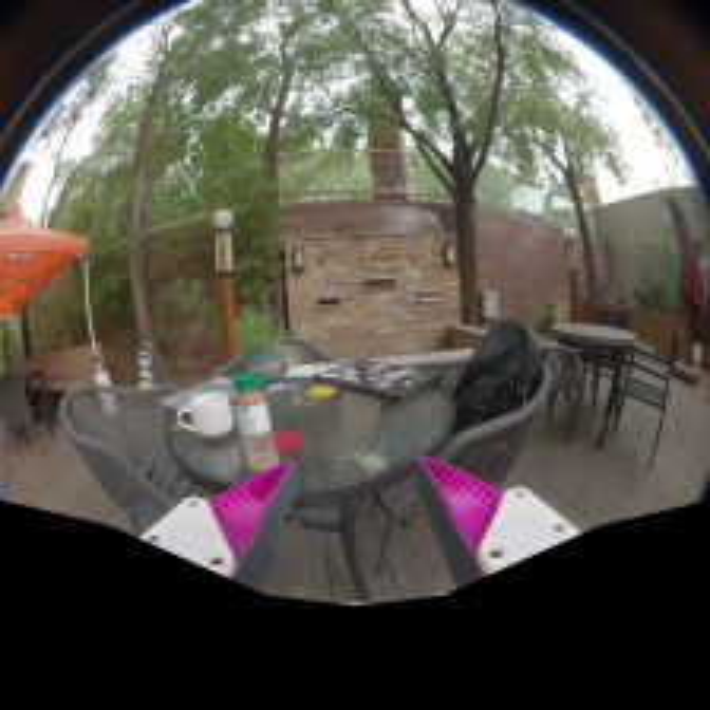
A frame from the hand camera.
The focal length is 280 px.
Prompt: Is pixel column 416, row 400 at less than 200 centimetres from the camera? Yes or no?
Response: Yes.

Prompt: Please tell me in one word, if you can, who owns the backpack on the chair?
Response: Unknown

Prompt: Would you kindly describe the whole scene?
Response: This is an outdoor patio with wooden decking, tables and chairs, surrounded by trees and a wall with a stone-faced section. Various items rest on the nearest table, and an open gripper with pink ribbed fingers is in front of it. An orange canopy stands off to the left.

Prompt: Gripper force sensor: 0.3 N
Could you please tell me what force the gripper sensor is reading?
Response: 0.3 N

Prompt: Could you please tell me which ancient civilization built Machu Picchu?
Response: The Inca

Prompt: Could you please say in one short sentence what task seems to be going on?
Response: The gripper seems to be approaching the items on a patio table, perhaps to pick one up.

